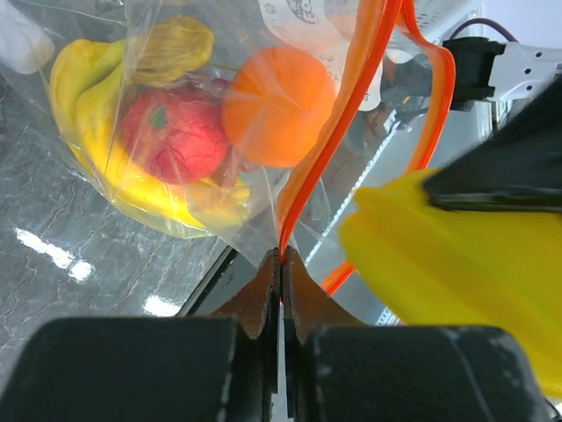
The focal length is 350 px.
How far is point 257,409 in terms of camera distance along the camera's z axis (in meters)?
0.061

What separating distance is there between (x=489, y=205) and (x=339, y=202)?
0.413m

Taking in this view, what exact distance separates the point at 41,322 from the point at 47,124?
6.18 inches

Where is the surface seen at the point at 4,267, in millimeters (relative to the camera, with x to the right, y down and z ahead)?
(-204, 40, 247)

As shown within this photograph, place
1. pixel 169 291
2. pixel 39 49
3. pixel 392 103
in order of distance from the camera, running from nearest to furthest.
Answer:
pixel 39 49
pixel 169 291
pixel 392 103

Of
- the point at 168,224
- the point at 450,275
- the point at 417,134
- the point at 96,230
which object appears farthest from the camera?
the point at 417,134

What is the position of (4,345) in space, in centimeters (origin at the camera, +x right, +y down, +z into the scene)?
(-21.5, 10.2, 26.1)

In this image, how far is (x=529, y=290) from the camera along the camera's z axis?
0.302 feet

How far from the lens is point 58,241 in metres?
0.266

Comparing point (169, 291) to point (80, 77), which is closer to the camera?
point (80, 77)

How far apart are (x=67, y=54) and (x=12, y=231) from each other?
0.428ft

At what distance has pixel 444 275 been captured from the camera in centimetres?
10.7

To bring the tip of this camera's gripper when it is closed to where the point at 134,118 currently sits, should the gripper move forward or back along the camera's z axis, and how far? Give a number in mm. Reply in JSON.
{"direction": "forward", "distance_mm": 88}

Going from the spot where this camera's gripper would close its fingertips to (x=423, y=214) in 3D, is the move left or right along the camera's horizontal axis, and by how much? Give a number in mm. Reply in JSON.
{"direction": "right", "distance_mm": 48}

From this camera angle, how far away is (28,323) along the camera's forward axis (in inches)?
10.54

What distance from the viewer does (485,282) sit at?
98mm

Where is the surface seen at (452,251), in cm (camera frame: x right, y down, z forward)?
(5.2, 1.2, 10.6)

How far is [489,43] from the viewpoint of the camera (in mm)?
400

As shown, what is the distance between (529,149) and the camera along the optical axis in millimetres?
107

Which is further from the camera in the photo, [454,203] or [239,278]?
[239,278]

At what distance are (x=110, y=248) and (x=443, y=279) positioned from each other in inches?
10.91

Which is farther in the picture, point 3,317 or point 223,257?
point 223,257

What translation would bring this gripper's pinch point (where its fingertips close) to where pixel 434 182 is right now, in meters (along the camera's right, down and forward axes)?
(0.054, -0.029, -0.029)

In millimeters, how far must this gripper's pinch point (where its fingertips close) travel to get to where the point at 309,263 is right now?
368

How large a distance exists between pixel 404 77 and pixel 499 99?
13.7 centimetres

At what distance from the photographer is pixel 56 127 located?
245mm

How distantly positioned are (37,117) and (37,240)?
91mm
